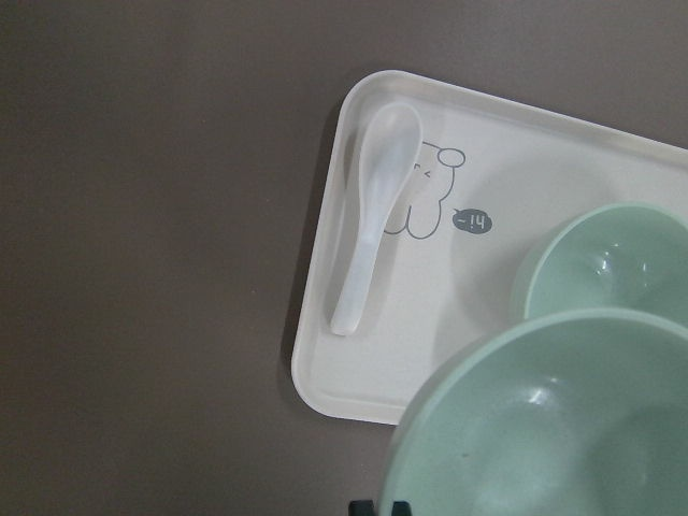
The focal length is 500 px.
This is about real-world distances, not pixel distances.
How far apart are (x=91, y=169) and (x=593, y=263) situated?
32.4 centimetres

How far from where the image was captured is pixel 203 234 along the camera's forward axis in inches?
12.05

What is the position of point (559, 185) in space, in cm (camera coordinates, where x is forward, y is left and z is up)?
(34.4, -14.9, 5.2)

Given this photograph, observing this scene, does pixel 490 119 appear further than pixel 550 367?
Yes

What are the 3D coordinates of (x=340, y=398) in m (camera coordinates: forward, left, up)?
(0.328, 0.002, -0.091)

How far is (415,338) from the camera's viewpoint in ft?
1.100

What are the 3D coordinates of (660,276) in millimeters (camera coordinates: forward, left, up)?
(327, -208, -11)

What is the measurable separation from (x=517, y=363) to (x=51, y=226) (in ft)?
0.866

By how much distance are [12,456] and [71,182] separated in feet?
0.553

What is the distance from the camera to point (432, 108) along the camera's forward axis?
32.2 cm

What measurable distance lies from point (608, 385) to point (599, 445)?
0.085 ft

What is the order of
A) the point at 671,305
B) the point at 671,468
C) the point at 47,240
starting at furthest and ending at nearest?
the point at 671,305, the point at 47,240, the point at 671,468

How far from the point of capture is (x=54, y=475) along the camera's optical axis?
0.303 meters

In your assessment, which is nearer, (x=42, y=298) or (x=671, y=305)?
(x=42, y=298)

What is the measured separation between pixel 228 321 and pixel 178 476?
0.104m

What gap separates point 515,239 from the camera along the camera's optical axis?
34.2 cm

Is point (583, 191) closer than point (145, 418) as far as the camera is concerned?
No

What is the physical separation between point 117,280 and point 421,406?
0.686 feet

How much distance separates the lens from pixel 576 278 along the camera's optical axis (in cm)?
33.5

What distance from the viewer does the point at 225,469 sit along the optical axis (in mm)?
321

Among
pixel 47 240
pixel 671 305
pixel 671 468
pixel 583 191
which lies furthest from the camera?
pixel 583 191

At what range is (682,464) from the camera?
18.3cm

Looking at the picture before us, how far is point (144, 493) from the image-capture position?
0.313 meters
